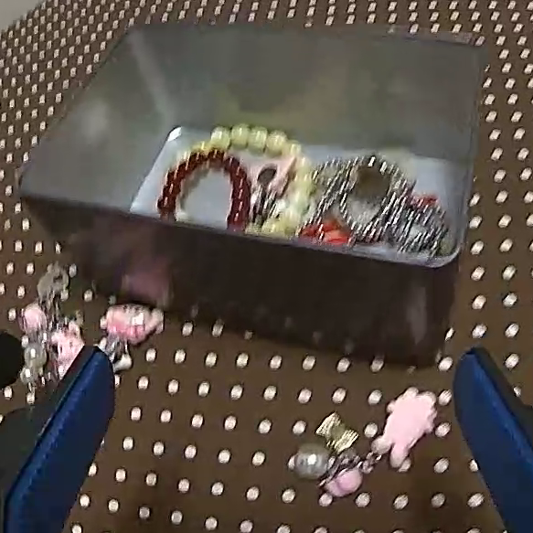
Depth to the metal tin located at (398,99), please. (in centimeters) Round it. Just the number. 21
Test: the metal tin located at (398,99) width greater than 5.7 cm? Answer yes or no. Yes.
